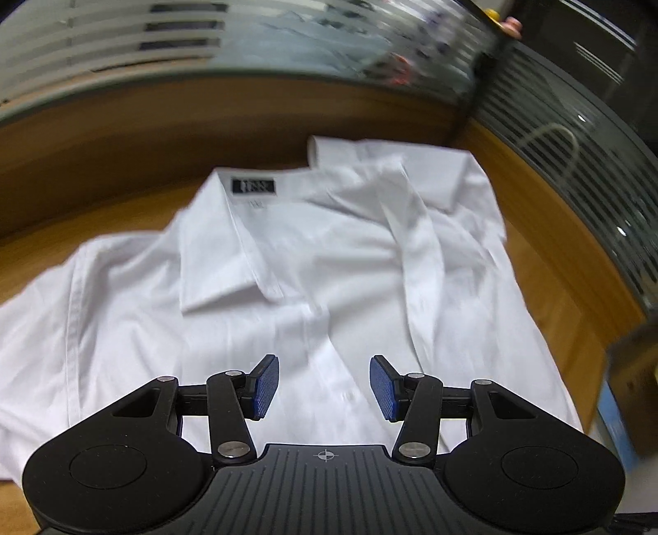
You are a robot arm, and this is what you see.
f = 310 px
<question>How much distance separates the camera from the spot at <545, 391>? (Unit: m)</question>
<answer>0.287 meters</answer>
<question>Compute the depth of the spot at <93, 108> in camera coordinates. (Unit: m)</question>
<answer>0.191 meters</answer>
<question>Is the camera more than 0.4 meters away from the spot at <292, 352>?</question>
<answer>No</answer>
